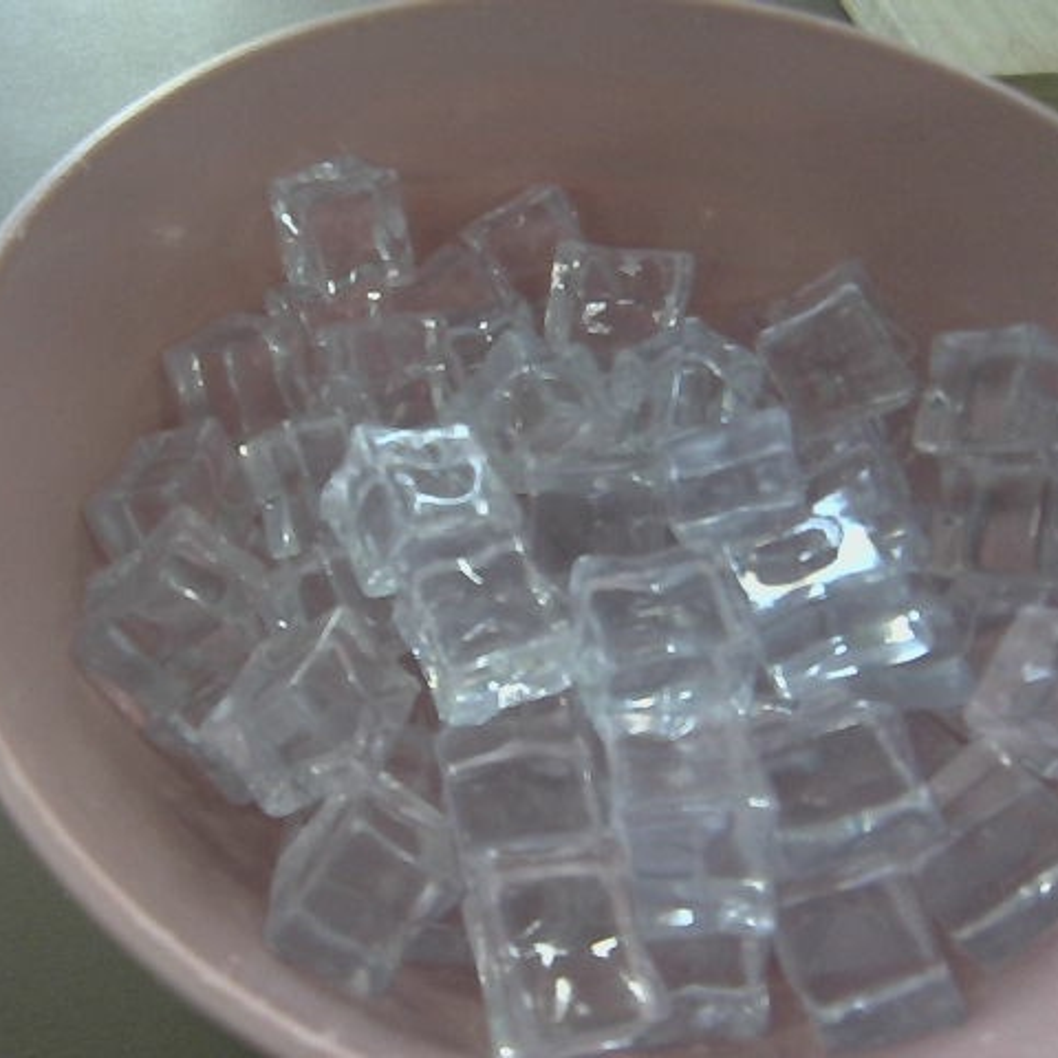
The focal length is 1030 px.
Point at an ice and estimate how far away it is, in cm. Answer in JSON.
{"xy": [338, 210], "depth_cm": 22.0}
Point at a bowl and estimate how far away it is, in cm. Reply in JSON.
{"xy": [752, 137], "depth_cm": 21.8}
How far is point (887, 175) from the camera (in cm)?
21.4
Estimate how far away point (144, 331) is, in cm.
21.1
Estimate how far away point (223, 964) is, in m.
0.132
